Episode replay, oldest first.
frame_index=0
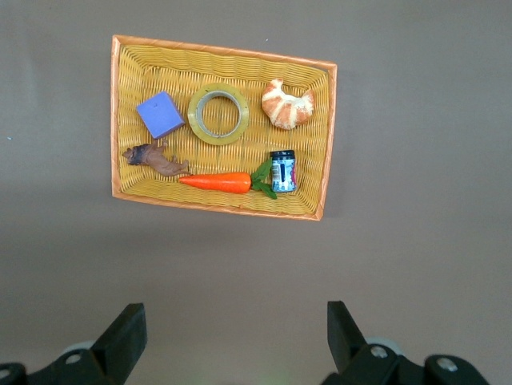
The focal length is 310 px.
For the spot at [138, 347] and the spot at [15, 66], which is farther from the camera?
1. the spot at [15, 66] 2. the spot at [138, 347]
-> 1
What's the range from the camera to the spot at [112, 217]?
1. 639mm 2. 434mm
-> 1
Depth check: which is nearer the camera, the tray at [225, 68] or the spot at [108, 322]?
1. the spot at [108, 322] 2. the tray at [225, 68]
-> 2
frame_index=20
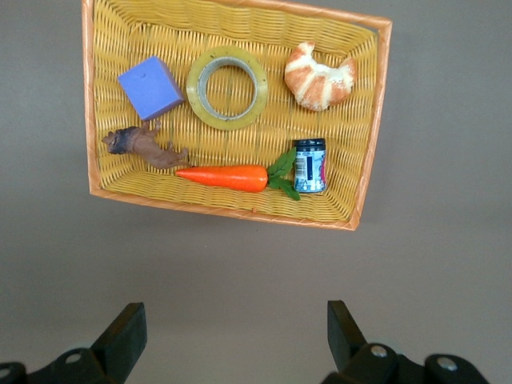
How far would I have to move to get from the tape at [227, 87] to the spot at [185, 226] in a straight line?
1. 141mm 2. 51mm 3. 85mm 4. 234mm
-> 4
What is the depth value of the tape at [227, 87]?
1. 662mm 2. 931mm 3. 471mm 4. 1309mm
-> 3
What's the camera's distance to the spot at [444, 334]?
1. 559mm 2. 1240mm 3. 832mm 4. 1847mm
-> 1
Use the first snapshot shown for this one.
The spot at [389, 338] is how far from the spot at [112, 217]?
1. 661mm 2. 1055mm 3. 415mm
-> 1
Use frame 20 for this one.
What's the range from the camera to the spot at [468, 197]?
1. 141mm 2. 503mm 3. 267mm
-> 2
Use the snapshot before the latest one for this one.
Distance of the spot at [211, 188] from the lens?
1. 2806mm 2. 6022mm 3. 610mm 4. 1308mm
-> 3
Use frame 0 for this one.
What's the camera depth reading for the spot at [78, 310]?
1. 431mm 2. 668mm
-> 2
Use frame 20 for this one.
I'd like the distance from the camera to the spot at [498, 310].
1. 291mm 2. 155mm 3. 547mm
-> 3
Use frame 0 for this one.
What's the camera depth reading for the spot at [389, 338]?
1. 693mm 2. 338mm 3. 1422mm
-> 1
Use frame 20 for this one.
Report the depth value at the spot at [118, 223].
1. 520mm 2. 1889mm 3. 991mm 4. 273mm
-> 1
